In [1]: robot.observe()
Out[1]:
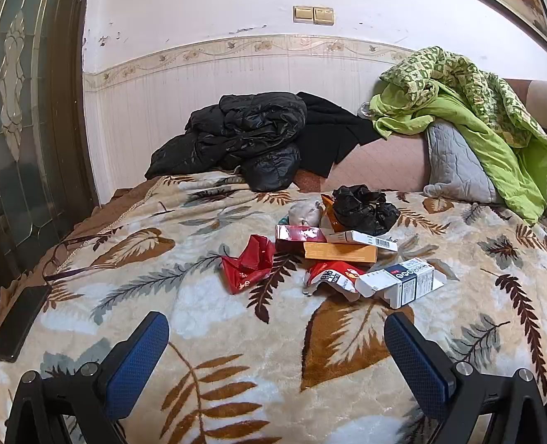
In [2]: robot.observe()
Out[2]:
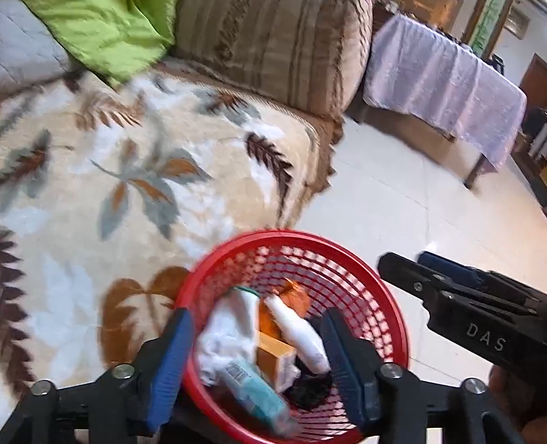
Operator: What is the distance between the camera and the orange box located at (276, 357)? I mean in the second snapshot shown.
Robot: 242 mm
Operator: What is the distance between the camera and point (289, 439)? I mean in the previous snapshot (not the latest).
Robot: 135 mm
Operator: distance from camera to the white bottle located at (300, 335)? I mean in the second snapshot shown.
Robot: 278 mm
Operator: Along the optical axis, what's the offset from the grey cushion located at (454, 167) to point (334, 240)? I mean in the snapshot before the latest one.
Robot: -282 mm
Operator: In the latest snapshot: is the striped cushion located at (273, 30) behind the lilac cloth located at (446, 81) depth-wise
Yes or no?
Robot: no
